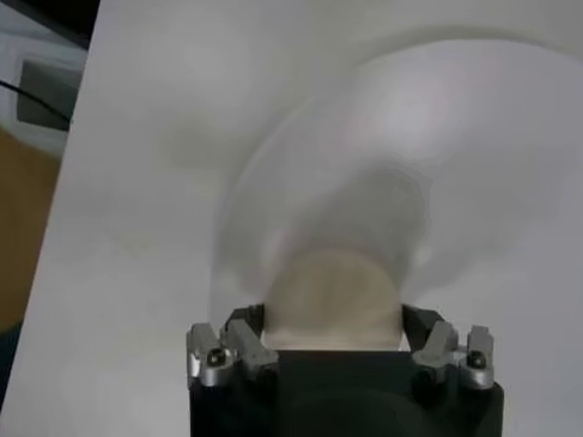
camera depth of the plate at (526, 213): 24.0 centimetres
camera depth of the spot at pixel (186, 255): 26.0 centimetres
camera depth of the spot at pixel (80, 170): 26.8 centimetres
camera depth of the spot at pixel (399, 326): 22.4 centimetres
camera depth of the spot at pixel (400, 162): 24.3 centimetres
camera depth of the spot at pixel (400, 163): 24.3 centimetres
